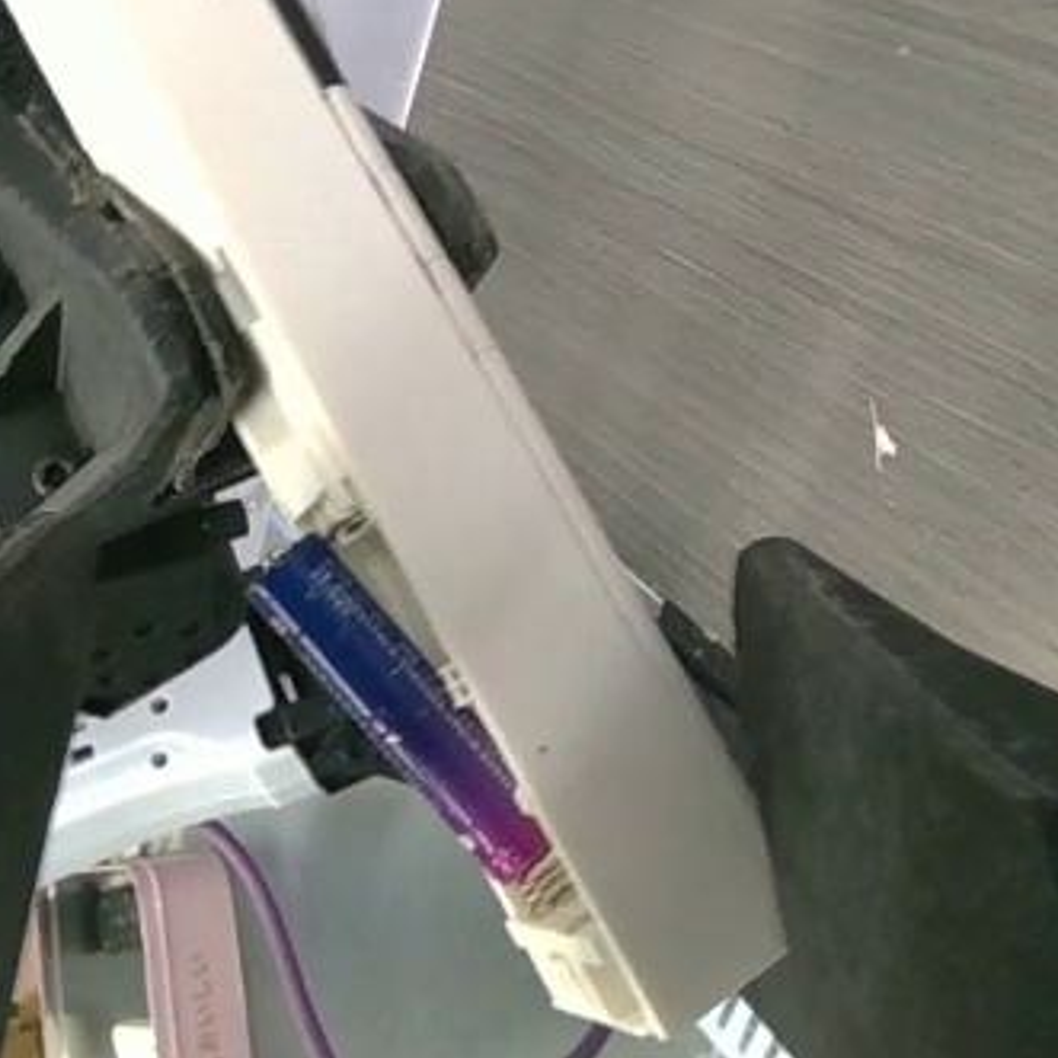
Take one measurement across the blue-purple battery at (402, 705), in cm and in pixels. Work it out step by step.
Actual size ≈ 4.2 cm
Edge pixels: (275, 556), (538, 865)
Size in pixels = √((538 − 275)² + (865 − 556)²) = 406 px
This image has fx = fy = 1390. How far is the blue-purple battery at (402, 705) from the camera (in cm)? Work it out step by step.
Depth = focal length × actual size ÷ size in pixels = 1390 × 4.2 ÷ 406 = 14.4 cm
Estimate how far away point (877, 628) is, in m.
0.109
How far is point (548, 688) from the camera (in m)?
0.136
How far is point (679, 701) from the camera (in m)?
0.138
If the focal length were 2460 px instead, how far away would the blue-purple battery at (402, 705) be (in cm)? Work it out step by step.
Depth = focal length × actual size ÷ size in pixels = 2460 × 4.2 ÷ 406 = 25.4 cm
